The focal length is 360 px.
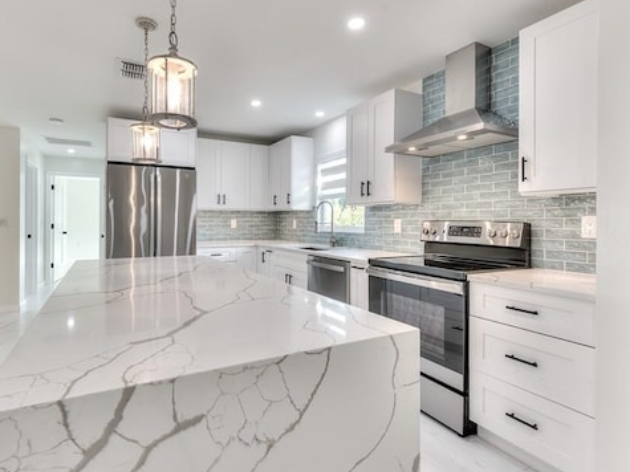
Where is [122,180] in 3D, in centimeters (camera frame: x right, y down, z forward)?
(-203, -58, 349)

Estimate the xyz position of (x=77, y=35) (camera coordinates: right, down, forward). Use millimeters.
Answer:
(-1542, -1306, 2079)

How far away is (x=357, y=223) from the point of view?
3.94 meters

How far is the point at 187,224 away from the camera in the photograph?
12.6 feet

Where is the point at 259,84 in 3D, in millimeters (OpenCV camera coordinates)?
(-499, -1336, 3024)

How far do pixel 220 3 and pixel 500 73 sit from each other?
1915 mm

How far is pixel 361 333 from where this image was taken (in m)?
0.86

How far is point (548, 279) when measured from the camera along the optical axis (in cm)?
202

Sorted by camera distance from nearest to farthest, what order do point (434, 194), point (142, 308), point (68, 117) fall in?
point (142, 308) < point (434, 194) < point (68, 117)

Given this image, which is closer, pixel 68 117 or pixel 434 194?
pixel 434 194

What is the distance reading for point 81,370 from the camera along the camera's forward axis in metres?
0.59

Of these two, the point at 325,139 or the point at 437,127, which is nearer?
the point at 437,127

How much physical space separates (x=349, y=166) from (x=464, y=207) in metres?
1.14

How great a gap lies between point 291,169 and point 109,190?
6.81 ft

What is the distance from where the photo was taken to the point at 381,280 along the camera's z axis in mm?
2635

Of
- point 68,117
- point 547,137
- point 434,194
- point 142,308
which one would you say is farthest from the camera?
point 68,117

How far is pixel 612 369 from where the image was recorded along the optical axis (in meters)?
1.49

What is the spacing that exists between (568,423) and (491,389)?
0.34 meters

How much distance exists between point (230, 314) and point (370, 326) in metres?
0.39

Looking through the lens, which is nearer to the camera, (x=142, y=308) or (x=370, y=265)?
(x=142, y=308)

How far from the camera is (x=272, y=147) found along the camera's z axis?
4763 millimetres

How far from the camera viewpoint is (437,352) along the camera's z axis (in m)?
2.30

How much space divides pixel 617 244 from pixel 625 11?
0.86 m
